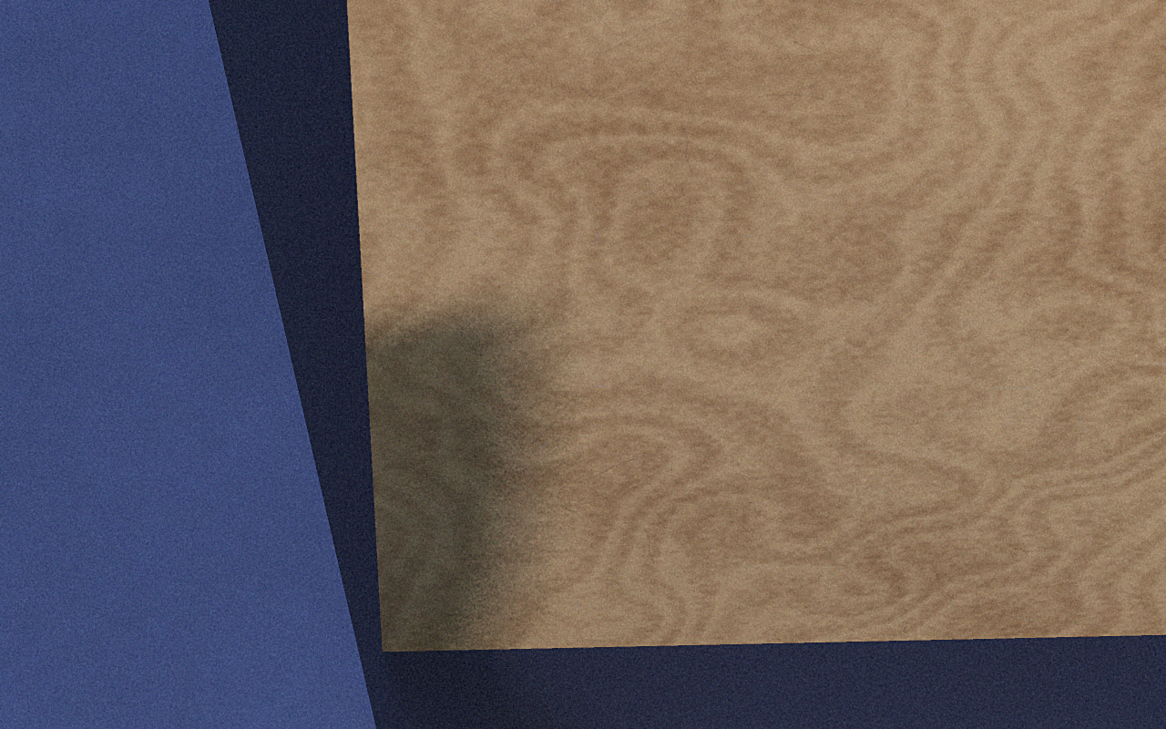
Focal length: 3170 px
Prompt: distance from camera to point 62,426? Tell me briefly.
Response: It's 617 mm away.

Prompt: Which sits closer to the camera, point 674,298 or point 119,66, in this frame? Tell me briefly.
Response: The closer one is point 674,298.

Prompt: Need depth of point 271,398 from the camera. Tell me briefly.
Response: The camera is 622 mm from point 271,398.

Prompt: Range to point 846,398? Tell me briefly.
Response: About 523 mm.

